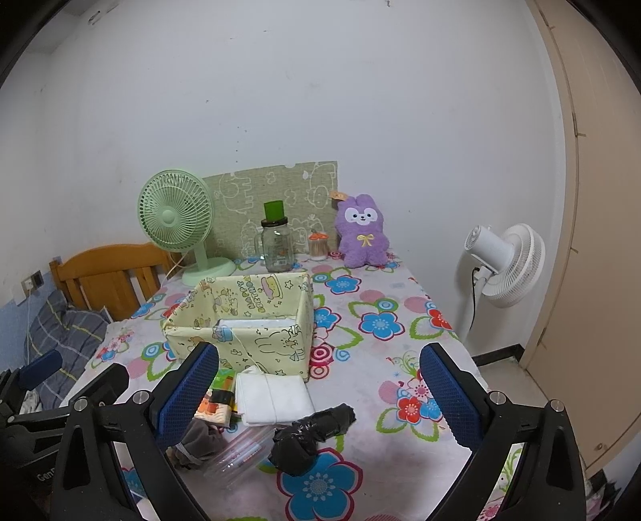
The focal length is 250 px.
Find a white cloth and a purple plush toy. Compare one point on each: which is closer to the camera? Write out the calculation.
White cloth: at (265, 398), depth ≈ 24.0 cm
Purple plush toy: at (359, 219), depth ≈ 64.0 cm
Comparison: 24.0 < 64.0
Closer: white cloth
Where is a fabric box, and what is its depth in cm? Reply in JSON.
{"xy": [254, 303], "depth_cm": 41.8}
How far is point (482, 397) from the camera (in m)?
0.063
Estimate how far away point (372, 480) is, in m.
0.176
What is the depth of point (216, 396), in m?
0.238
